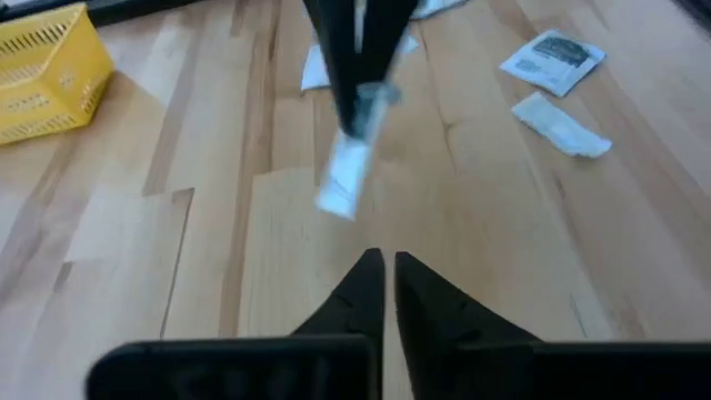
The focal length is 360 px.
<question>Before I go further, how long is the narrow white strip packet at 541,116 in inches?</question>
<answer>2.3</answer>
<question>the depth at the narrow white strip packet at 541,116 in inches?</question>
<answer>8.9</answer>
